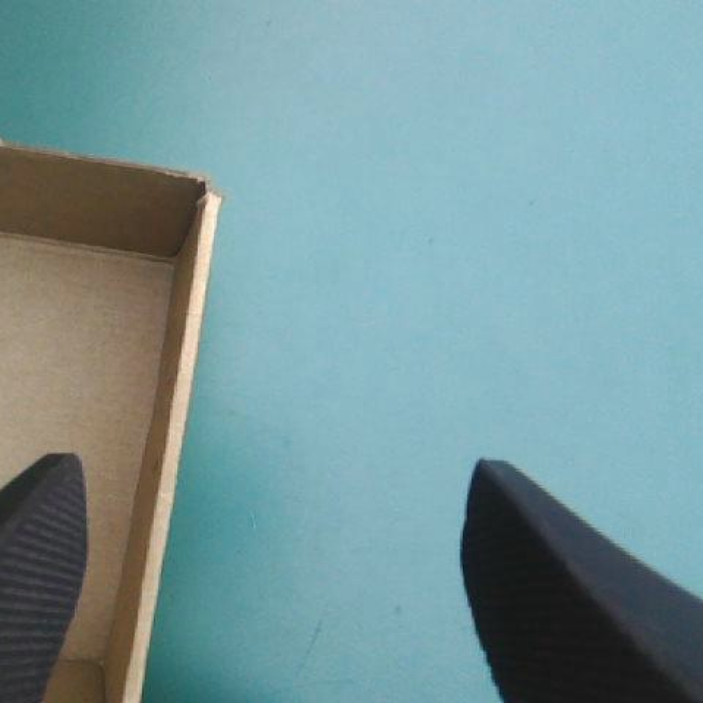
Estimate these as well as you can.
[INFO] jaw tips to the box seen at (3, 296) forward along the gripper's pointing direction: 0.192 m
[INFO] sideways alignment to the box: 0.116 m to the left
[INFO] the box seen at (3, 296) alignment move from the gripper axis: 0.116 m to the left; 0.029 m down
